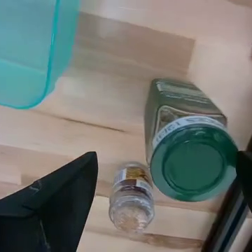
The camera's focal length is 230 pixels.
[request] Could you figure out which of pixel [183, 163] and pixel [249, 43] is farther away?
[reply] pixel [249, 43]
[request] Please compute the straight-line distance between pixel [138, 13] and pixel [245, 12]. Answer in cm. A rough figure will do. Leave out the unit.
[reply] 9
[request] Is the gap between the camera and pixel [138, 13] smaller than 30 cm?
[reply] yep
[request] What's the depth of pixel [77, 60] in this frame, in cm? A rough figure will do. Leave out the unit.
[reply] 20
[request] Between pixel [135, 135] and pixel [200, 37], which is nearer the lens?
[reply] pixel [200, 37]
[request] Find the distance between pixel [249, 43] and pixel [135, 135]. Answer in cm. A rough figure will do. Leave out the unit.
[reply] 13
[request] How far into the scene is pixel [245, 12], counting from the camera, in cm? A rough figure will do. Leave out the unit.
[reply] 17
